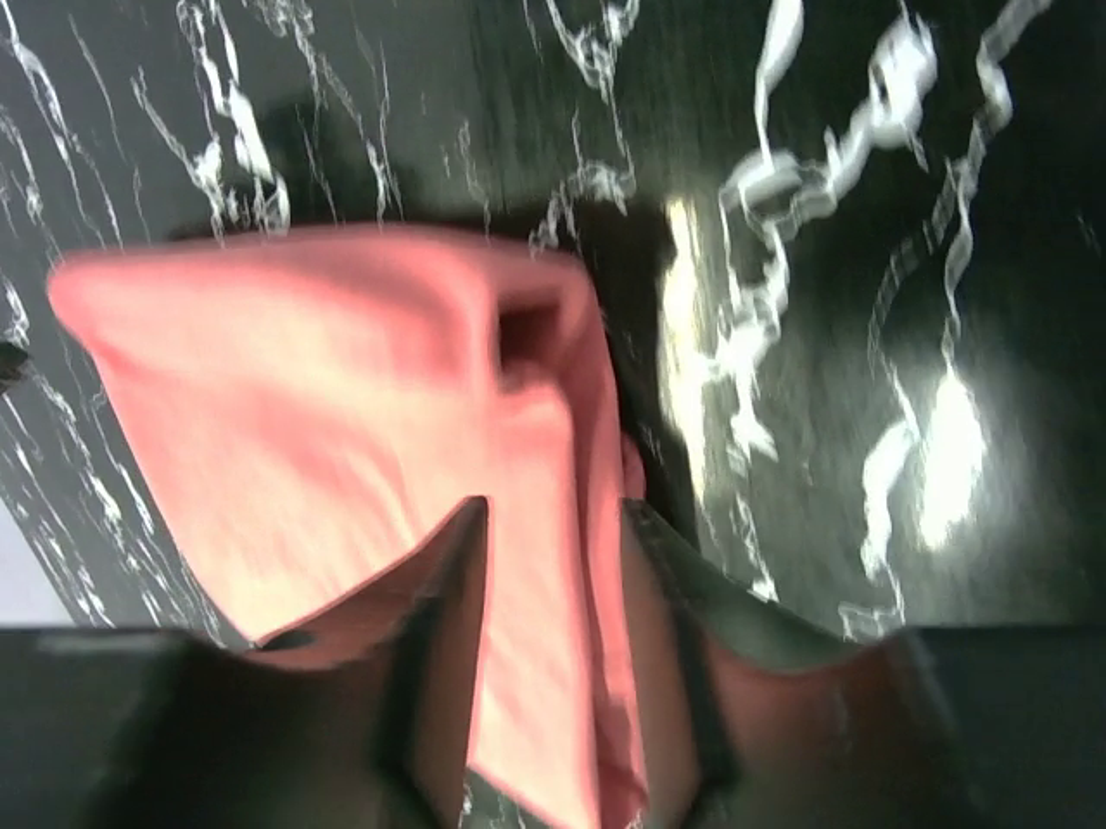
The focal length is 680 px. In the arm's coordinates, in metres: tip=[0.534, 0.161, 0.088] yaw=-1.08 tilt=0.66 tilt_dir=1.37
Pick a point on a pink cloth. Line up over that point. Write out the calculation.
Pink cloth: at (317, 387)
Going straight down, the gripper lands at: (676, 392)
Error right in the image ~ -0.129 m
Error up in the image ~ -0.016 m
Image right, in the arm's axes = (cos(yaw), sin(yaw)) = (cos(-1.08), sin(-1.08)) = (0.471, -0.882)
Image up, in the arm's axes = (-sin(yaw), cos(yaw)) = (0.882, 0.471)
Move = error right * image right + error up * image up = -0.129 * (0.471, -0.882) + (-0.016) * (0.882, 0.471) = (-0.075, 0.106) m
New position = tip + move = (0.534, 0.161) + (-0.075, 0.106) = (0.459, 0.267) m
Distance to move = sqrt((-0.075)**2 + 0.106**2) = 0.130 m
Lined up before moving (within 0.02 m)? 0.130 >= 0.02, so no
